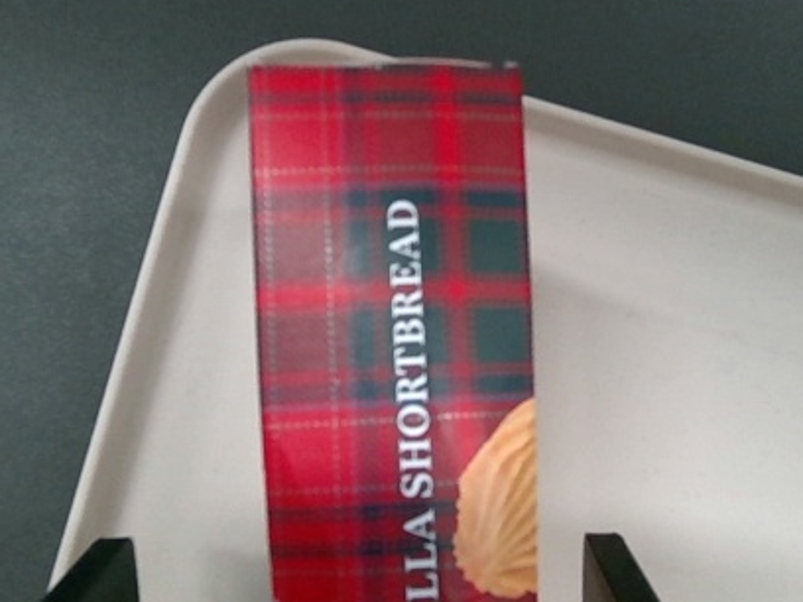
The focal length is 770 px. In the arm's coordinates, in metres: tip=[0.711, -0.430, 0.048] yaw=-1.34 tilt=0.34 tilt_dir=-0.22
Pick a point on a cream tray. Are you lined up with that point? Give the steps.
Cream tray: pixel (760, 366)
Spot straight below the gripper: (354, 539)
Gap right in the picture: about 0.123 m
Gap up in the picture: about 0.038 m
Picture right, in the arm's axes = (cos(yaw), sin(yaw)) = (cos(-1.34), sin(-1.34)) = (0.229, -0.973)
Picture up, in the arm's axes = (-sin(yaw), cos(yaw)) = (0.973, 0.229)
Move = gap right * picture right + gap up * picture up = 0.123 * (0.229, -0.973) + 0.038 * (0.973, 0.229) = (0.065, -0.111) m
Target = tip + move = (0.711, -0.430) + (0.065, -0.111) = (0.776, -0.541) m
Distance to move = sqrt(0.065^2 + (-0.111)^2) = 0.129 m
Lined up (within 0.02 m)? 0.129 >= 0.02, so no
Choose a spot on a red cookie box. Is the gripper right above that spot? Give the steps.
Red cookie box: pixel (390, 406)
Spot straight below the gripper: (354, 539)
Gap right in the picture: about 0.002 m
Gap up in the picture: about 0.028 m
Picture right, in the arm's axes = (cos(yaw), sin(yaw)) = (cos(-1.34), sin(-1.34)) = (0.229, -0.973)
Picture up, in the arm's axes = (-sin(yaw), cos(yaw)) = (0.973, 0.229)
Move = gap right * picture right + gap up * picture up = 0.002 * (0.229, -0.973) + 0.028 * (0.973, 0.229) = (0.028, 0.004) m
Target = tip + move = (0.711, -0.430) + (0.028, 0.004) = (0.739, -0.426) m
Distance to move = sqrt(0.028^2 + 0.004^2) = 0.028 m
Lined up (within 0.02 m)? 0.028 >= 0.02, so no
